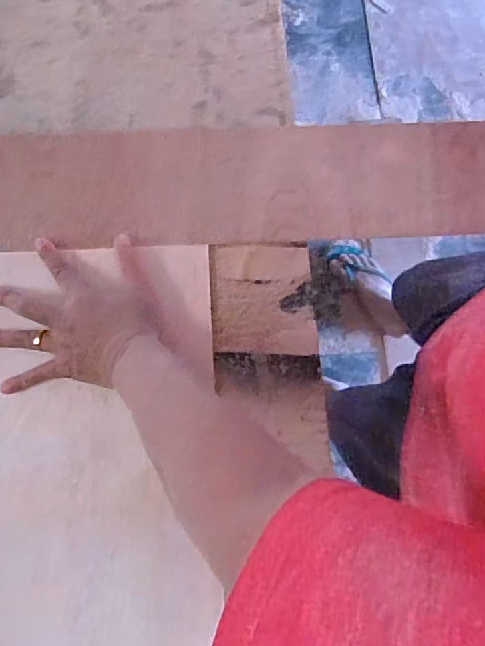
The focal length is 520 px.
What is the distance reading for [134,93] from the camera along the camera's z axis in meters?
0.576

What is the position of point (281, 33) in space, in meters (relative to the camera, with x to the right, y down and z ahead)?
(0.049, -0.361, 0.581)

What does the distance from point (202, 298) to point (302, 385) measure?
142 mm

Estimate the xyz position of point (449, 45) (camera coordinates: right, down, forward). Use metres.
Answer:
(0.600, -0.815, 1.401)

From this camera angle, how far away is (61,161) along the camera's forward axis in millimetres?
574

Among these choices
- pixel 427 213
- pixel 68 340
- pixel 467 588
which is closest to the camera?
pixel 467 588

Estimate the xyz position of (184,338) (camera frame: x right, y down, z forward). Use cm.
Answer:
(-6.1, 0.7, 54.3)

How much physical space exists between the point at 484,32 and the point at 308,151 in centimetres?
121.6

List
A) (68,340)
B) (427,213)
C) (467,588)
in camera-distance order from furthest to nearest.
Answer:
(427,213) > (68,340) > (467,588)

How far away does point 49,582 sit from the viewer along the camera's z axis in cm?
59.4

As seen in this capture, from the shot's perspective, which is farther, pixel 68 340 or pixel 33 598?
pixel 33 598

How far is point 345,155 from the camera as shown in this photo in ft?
1.935

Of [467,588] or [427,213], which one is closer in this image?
[467,588]

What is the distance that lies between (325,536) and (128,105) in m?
0.501

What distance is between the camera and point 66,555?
1.945 ft

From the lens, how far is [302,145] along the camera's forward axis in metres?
0.583

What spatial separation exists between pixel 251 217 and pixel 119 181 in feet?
0.526

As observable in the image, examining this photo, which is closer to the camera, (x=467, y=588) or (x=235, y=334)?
(x=467, y=588)

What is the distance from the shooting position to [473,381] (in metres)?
0.352

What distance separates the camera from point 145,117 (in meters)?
0.579

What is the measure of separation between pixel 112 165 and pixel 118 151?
0.062 feet

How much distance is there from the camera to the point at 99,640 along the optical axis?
606 millimetres

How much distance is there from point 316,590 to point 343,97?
1.382 meters
